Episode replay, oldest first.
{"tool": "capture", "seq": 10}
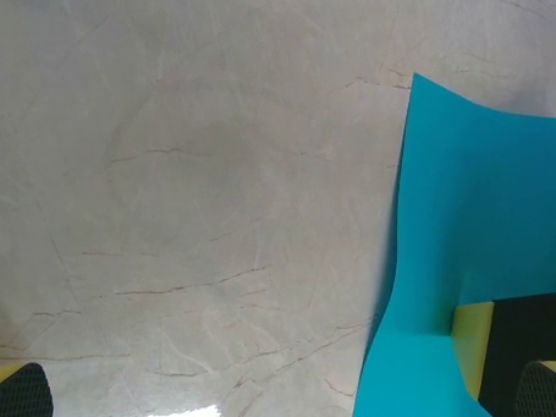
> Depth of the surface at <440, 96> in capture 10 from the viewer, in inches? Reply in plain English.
About 7.0 inches from the camera.
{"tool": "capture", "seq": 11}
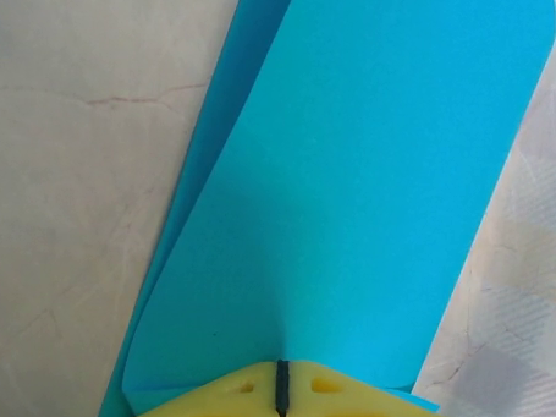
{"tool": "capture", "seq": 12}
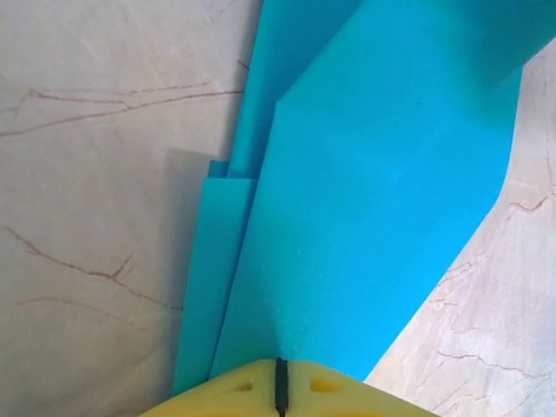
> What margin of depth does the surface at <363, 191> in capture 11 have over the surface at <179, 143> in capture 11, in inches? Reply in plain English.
The surface at <363, 191> in capture 11 is 1.2 inches farther back.
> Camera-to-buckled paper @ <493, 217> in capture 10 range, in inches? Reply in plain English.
Maybe 8.3 inches.
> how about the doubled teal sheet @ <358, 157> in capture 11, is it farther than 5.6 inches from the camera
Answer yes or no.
No
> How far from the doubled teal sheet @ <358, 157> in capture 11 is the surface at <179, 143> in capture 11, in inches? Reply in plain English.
Looks like 1.6 inches.
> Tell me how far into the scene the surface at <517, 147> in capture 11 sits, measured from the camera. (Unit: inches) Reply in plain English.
It's roughly 6.4 inches from the lens.
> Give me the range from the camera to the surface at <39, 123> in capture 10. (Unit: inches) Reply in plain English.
Around 3.9 inches.
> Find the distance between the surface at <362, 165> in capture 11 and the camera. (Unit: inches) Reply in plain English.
I'd estimate 3.7 inches.
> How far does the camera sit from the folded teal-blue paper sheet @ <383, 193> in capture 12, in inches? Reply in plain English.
About 4.1 inches.
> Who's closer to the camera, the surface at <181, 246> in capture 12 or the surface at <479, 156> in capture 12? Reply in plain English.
Pretty sure it's the surface at <181, 246> in capture 12.
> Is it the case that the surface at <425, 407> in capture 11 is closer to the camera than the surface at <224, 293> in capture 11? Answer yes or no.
No
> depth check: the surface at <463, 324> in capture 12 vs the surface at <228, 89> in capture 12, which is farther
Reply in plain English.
I think the surface at <463, 324> in capture 12.
